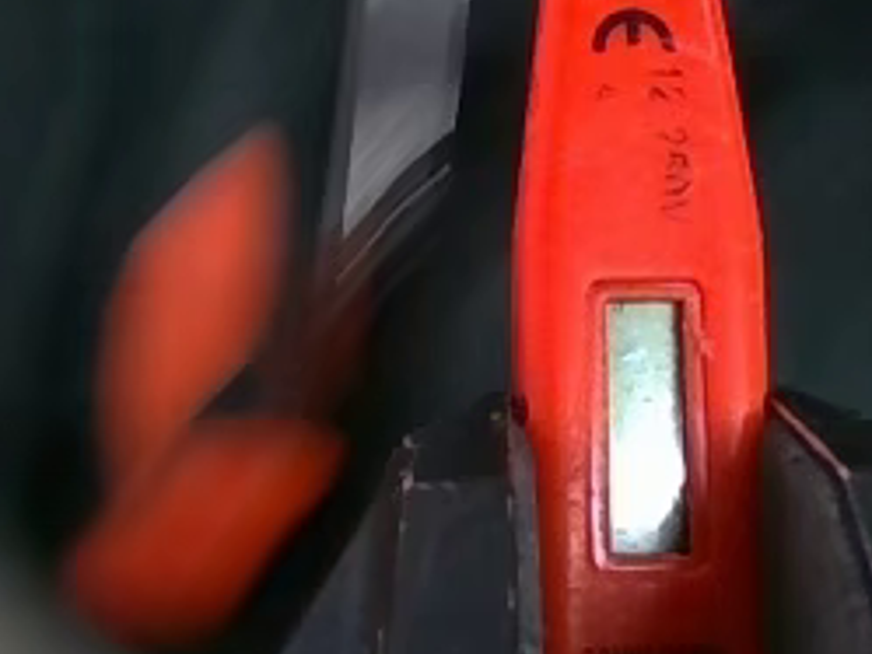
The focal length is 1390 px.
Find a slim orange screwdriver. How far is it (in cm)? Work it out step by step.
Pixel: (614, 187)
Opposite edges: (511, 321), (766, 314)
Span in pixels = sqrt((766 - 511)**2 + (321 - 314)**2) = 255 px
Real span ~ 1.7 cm
Depth = focal length * real span / span in pixels = 1390 * 1.7 / 255 = 9.3 cm
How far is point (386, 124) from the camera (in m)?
0.162
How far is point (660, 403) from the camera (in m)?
0.091
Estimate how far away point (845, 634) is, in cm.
6.9
